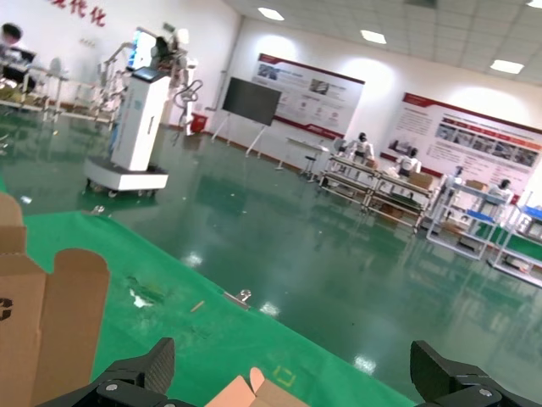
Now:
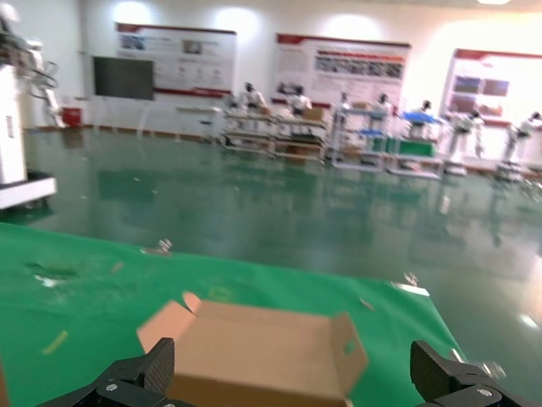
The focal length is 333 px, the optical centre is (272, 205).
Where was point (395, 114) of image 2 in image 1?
[513, 204]
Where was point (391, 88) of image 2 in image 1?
[517, 175]
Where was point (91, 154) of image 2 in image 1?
[202, 159]
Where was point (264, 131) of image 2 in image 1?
[364, 182]
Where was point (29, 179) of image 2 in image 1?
[148, 171]
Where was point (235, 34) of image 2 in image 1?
[363, 84]
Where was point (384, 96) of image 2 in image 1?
[506, 181]
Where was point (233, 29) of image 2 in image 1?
[363, 79]
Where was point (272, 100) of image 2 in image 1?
[381, 154]
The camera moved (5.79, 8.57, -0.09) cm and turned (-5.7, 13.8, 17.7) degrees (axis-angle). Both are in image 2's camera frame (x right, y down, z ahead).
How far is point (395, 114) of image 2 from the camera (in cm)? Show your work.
Match in image 1: (513, 204)
Lens distortion: small
Without the rotation = (513, 204) rotated by (5.7, -13.8, -17.7) degrees = (396, 119)
Shift in y = 119 - 114 = 5 px, too small to triangulate
Depth by eye ~ 570.6 cm
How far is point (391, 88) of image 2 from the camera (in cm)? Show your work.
Match in image 1: (517, 175)
Lens distortion: small
Without the rotation = (517, 175) rotated by (5.7, -13.8, -17.7) degrees = (393, 93)
Shift in y = 93 - 88 = 5 px, too small to triangulate
Depth by eye ~ 591.5 cm
